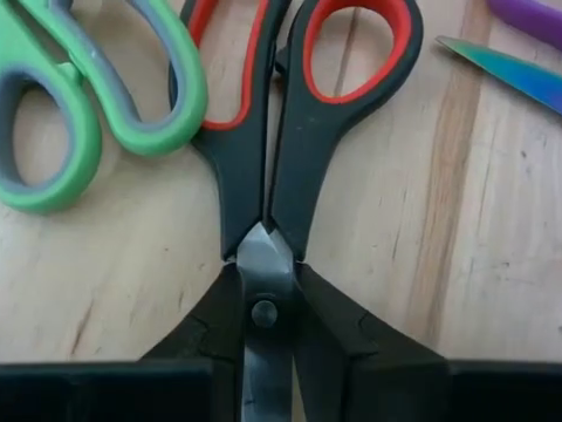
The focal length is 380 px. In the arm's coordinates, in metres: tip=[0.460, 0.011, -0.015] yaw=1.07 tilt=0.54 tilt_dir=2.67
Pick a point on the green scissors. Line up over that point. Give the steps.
Green scissors: at (21, 65)
Spot straight below the gripper: (266, 280)
Gap right in the picture ≈ -0.074 m
Gap up in the picture ≈ 0.065 m
Picture right, in the arm's axes = (cos(yaw), sin(yaw)) = (cos(1.07), sin(1.07)) = (0.480, 0.877)
Picture up, in the arm's axes = (-sin(yaw), cos(yaw)) = (-0.877, 0.480)
Move = gap right × picture right + gap up × picture up = -0.074 × (0.480, 0.877) + 0.065 × (-0.877, 0.480) = (-0.093, -0.034) m
Target = tip + move = (0.460, 0.011) + (-0.093, -0.034) = (0.367, -0.023) m
Distance to move = √((-0.093)² + (-0.034)²) = 0.099 m
Lined up to begin with (within 0.02 m)? 0.099 ≥ 0.02, so no
